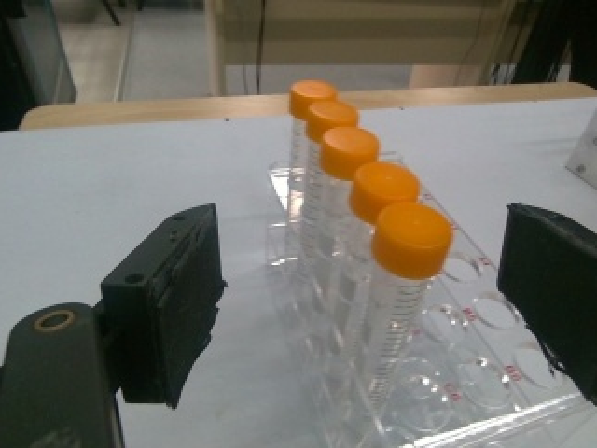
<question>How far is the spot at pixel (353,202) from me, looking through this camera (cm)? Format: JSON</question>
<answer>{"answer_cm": 12.5}</answer>
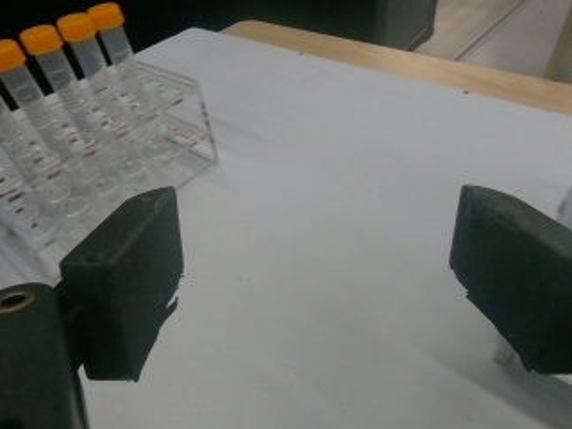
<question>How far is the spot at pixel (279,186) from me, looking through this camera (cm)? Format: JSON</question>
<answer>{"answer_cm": 30.1}</answer>
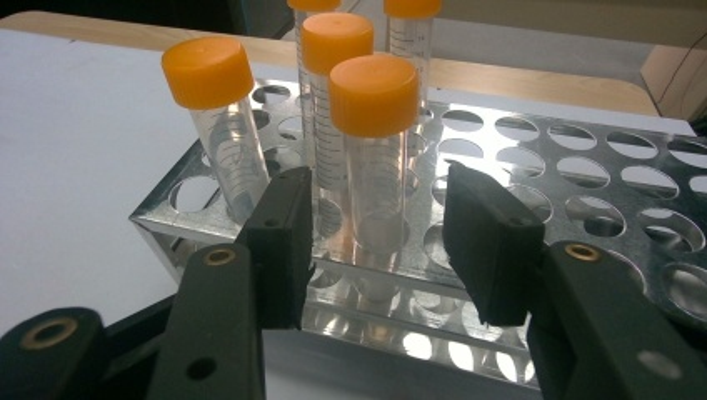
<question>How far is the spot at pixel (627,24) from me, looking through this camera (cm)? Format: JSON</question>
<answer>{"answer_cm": 114.3}</answer>
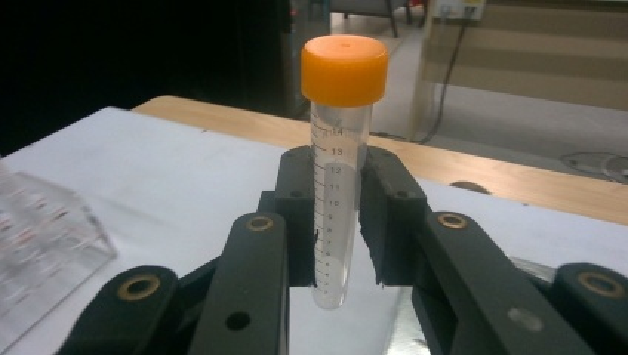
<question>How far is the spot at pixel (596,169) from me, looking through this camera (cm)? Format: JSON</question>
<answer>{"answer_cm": 142.0}</answer>
